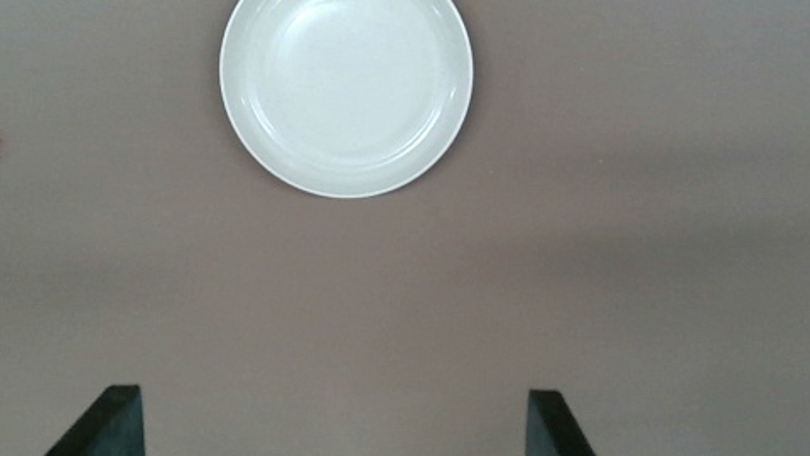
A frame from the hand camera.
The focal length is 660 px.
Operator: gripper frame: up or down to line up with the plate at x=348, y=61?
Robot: up
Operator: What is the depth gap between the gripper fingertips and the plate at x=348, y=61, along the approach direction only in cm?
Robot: 38
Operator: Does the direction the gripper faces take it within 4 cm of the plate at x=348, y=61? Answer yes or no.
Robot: no
